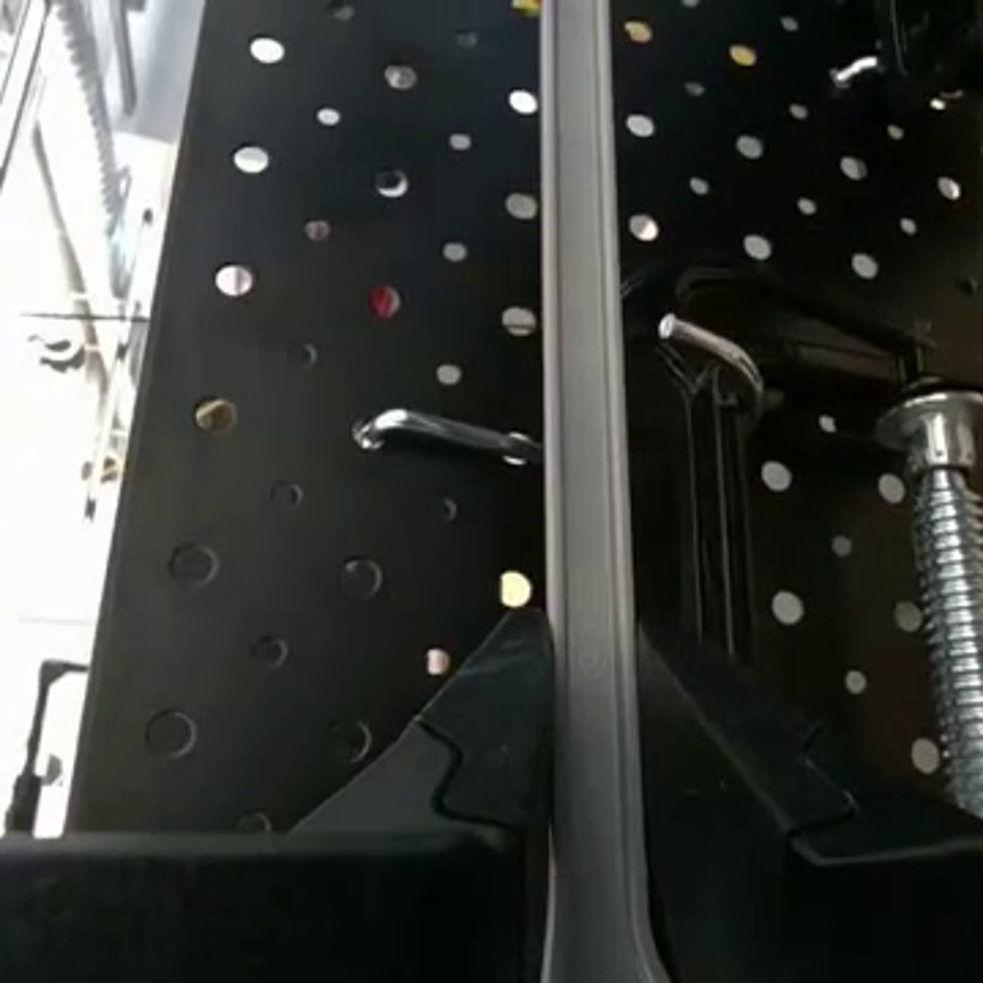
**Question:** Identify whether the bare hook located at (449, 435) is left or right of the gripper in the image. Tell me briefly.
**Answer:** Going by the photo, left.

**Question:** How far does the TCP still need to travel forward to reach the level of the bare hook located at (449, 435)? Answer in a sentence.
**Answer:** It's 0.04 meters.

